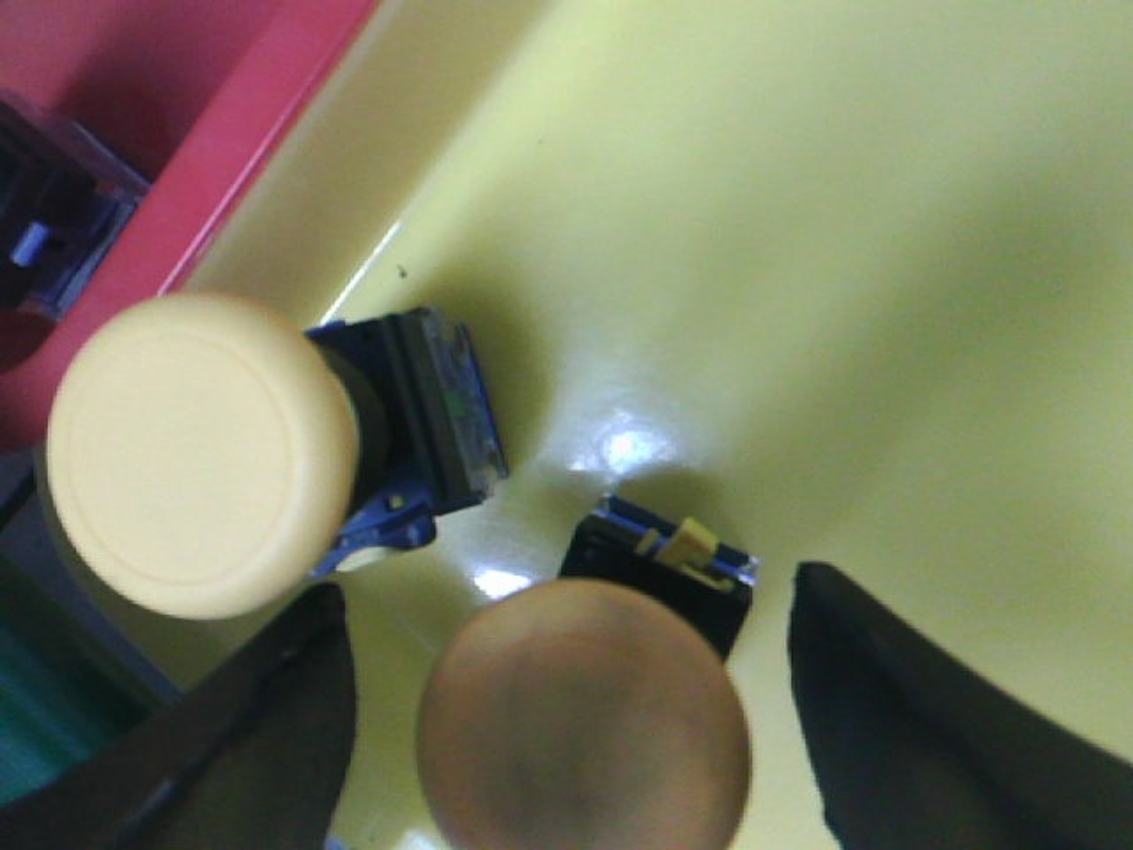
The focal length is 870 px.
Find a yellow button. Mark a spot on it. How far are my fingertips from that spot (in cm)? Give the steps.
Where the fingertips would meet: pixel (583, 643), depth ≈ 11.7 cm
Yellow button: pixel (202, 432), depth ≈ 10.2 cm
Ahead = object depth − fingertip depth = 10.2 − 11.7 = -1.5 cm
Right of the fingertips ≈ -4.5 cm
Down from the fingertips ≈ -2.9 cm
Total distance = √(ahead² + right² + down²) = √((-1.5)² + (-4.5)² + (-2.9)²) = 5.6 cm
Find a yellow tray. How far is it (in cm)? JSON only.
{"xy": [785, 264], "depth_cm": 16.5}
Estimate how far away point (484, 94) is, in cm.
17.4
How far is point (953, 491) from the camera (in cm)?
16.0
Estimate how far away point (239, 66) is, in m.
0.150
